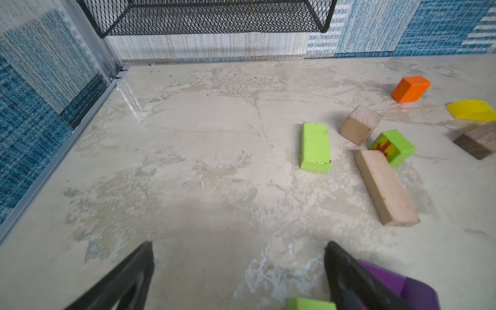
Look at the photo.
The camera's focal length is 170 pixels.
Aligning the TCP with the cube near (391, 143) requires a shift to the right.
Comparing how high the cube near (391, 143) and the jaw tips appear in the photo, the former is higher.
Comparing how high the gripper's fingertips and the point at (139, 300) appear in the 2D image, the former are higher.
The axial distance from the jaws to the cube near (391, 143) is 10.5 centimeters.
